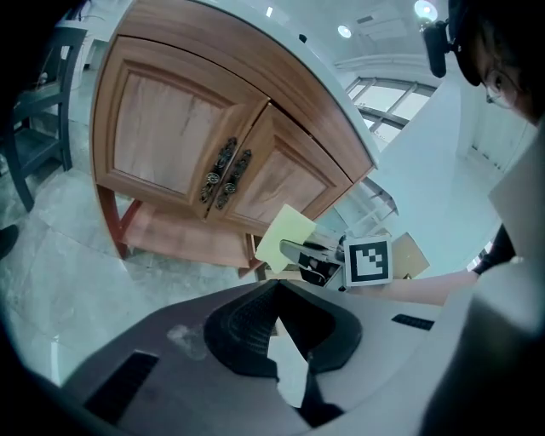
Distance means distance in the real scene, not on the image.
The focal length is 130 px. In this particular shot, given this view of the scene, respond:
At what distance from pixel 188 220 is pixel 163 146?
42.3 centimetres

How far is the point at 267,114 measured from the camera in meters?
0.16

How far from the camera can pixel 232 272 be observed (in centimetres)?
62.4

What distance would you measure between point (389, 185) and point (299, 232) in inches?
97.55

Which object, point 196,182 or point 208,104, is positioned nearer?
point 208,104

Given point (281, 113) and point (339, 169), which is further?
point (339, 169)

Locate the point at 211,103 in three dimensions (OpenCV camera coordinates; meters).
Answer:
(-0.089, -0.160, 0.135)

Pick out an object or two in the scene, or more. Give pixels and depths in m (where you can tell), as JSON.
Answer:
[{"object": "wooden cabinet", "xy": [183, 146], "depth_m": 0.167}, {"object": "low shelf", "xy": [169, 239], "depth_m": 0.412}, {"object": "dark chair", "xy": [34, 129]}, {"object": "cloth", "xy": [288, 236], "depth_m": 0.250}]

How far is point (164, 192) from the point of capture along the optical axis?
8.19 inches

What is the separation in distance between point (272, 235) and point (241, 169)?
0.461 ft

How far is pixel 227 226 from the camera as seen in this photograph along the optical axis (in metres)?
0.31

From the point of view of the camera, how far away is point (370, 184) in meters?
1.64

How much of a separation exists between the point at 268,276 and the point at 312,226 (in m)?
0.53

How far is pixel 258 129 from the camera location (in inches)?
6.93

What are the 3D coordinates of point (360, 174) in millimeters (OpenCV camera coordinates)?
(217, -109, 283)

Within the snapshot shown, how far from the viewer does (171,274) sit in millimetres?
432

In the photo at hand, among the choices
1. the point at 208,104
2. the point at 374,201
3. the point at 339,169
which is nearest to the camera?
the point at 208,104

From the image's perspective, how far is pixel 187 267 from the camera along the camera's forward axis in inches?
19.46
